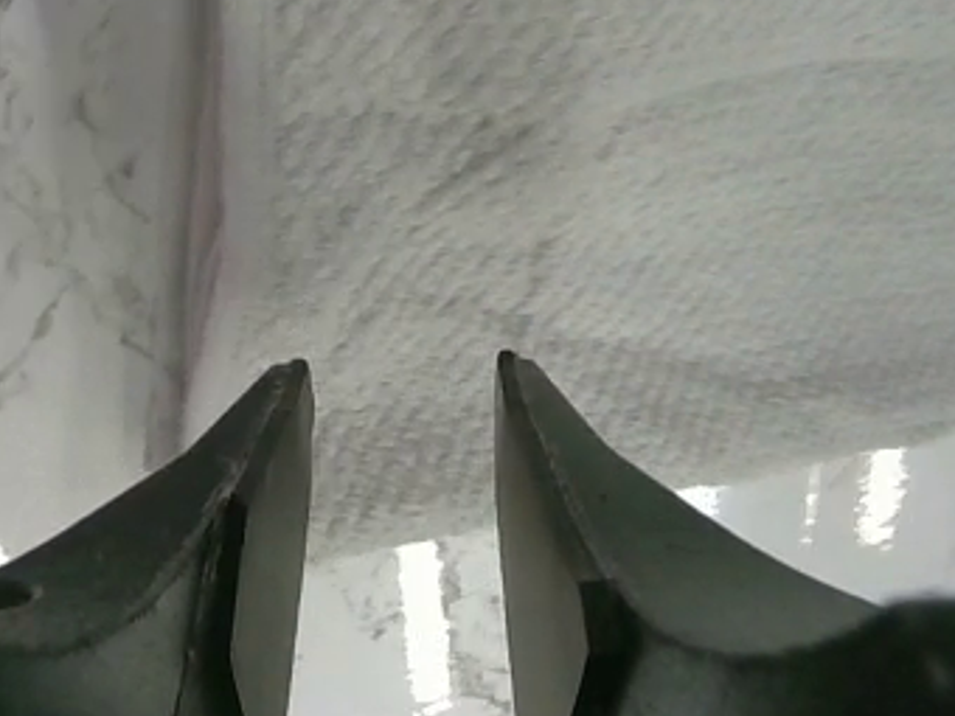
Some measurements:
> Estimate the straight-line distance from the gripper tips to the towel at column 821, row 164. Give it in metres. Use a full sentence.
The separation between the fingertips and the towel at column 821, row 164 measures 0.099 m.
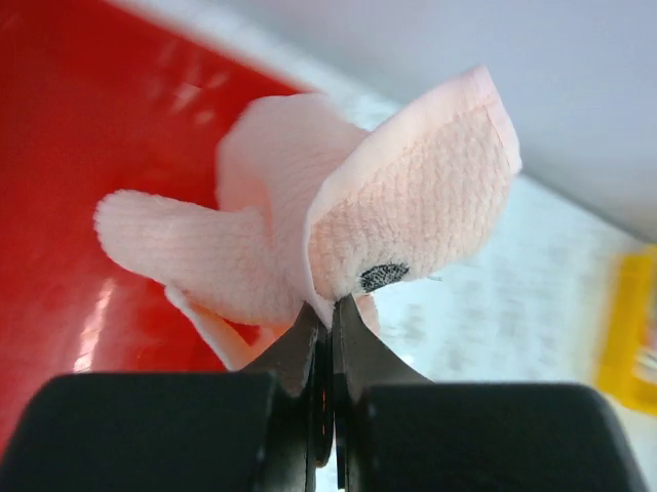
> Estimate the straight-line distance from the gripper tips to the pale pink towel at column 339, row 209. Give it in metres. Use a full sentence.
The separation between the fingertips and the pale pink towel at column 339, row 209 measures 0.034 m.
